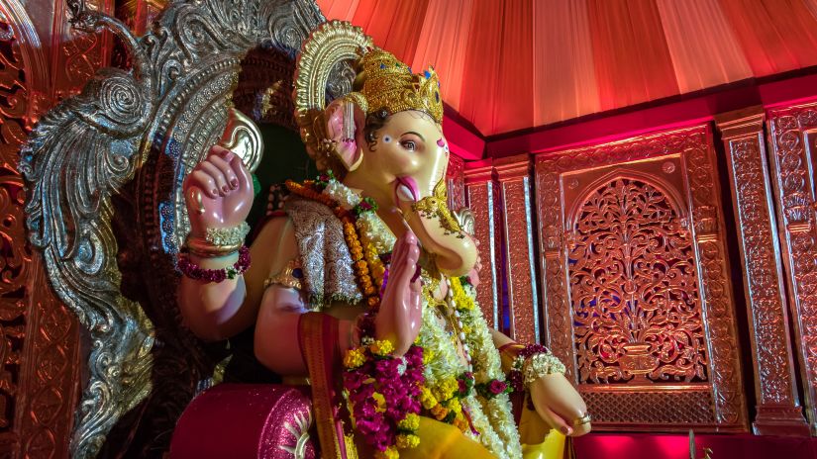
Question: Determine the additional camera distance of the golden crown at pixel (395, 86) over the golden bangle at pixel (209, 248).
Answer: 1.8 feet.

Question: Report the point-to-point distance between the golden crown at pixel (395, 86) and the golden bangle at pixel (209, 248).
Answer: 3.6 feet.

Question: From this vantage point, how far off is the surface at (118, 169)?
Answer: 9.6 feet.

Question: How far from the camera would you say the surface at (212, 269) is?
Answer: 8.8 feet.

